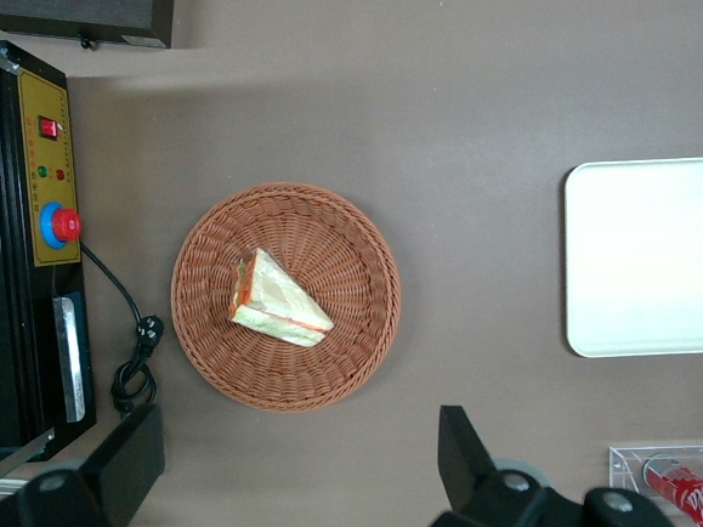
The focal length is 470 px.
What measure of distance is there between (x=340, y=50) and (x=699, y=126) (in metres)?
0.492

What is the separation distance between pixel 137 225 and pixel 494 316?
0.508 m

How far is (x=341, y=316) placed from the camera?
2.095 ft

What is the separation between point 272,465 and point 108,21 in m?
0.615

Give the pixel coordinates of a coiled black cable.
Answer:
[136,358]

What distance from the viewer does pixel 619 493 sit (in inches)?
3.86

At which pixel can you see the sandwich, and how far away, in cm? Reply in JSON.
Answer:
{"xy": [275, 301], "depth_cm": 54.4}

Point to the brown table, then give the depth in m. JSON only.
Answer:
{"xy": [469, 97], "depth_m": 0.634}

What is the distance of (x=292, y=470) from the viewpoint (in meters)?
0.665

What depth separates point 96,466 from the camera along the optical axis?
112mm

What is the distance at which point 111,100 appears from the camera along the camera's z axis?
2.061 feet

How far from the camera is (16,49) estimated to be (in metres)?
0.513

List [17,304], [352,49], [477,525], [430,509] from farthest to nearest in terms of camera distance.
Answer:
[430,509], [352,49], [17,304], [477,525]

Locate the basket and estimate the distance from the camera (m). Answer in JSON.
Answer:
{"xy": [208, 335], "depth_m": 0.625}

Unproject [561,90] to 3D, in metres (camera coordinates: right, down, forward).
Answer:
(0.281, -0.232, 0.634)

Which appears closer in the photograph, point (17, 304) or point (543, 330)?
point (17, 304)

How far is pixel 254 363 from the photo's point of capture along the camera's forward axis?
2.101 feet

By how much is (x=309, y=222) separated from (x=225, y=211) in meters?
0.109

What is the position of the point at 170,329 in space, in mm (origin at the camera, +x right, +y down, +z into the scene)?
(-252, 92, 649)

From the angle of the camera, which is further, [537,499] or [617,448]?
[617,448]

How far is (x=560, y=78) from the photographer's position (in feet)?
2.077
